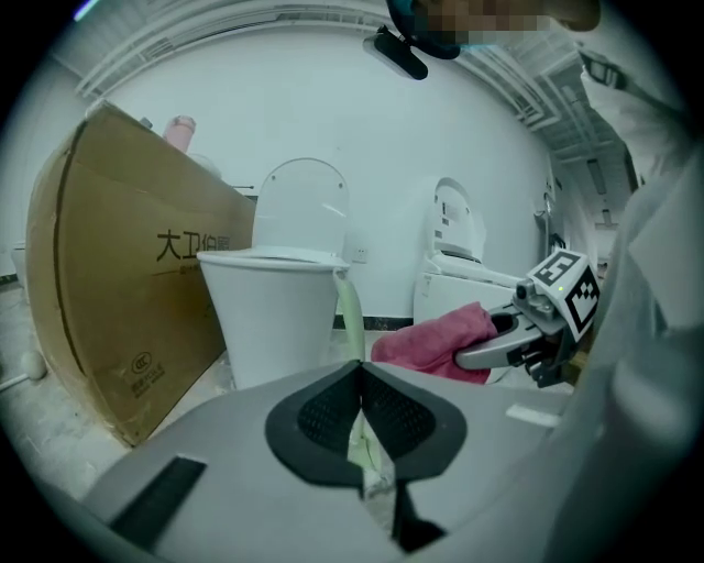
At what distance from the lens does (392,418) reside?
70mm

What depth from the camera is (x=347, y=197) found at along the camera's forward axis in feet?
2.072

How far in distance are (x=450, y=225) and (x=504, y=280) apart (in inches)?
21.53

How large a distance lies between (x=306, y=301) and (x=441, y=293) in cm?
60.5

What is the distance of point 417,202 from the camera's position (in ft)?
3.043

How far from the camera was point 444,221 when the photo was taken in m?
0.867

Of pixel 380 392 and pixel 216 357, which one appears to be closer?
pixel 380 392

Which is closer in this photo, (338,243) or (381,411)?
(381,411)

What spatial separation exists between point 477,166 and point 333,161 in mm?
1118

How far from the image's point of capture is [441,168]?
0.925 meters

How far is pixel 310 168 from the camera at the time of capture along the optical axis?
0.599 m

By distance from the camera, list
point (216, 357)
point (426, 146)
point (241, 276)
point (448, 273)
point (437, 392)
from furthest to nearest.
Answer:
1. point (426, 146)
2. point (448, 273)
3. point (216, 357)
4. point (241, 276)
5. point (437, 392)

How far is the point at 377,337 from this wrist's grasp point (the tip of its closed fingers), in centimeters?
87.8

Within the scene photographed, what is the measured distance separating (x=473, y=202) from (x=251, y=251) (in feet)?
4.229

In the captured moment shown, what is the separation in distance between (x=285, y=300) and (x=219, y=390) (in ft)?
1.354

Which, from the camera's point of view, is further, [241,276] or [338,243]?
[338,243]

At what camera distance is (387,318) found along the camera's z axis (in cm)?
101.6

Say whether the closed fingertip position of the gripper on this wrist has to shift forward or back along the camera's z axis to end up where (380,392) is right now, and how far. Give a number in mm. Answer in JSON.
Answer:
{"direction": "back", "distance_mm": 27}

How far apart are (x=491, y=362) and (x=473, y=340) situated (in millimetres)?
32

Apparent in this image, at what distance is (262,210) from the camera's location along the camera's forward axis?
57.4 centimetres

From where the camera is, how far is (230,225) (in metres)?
0.553

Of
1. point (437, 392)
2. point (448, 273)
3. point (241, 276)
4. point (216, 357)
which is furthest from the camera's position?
point (448, 273)

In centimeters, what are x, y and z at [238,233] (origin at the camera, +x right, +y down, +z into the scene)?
(-50.3, -20.4, 62.0)

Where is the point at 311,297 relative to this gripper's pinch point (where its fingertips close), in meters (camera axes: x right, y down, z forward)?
(-0.084, -0.023, 0.180)

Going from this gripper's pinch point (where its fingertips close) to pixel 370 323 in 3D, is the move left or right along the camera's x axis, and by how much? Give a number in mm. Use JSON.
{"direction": "right", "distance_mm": 89}

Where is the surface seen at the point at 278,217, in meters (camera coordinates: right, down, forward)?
(-0.295, -0.249, 0.593)

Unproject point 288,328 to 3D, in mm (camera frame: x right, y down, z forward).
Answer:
(-121, 88, 288)
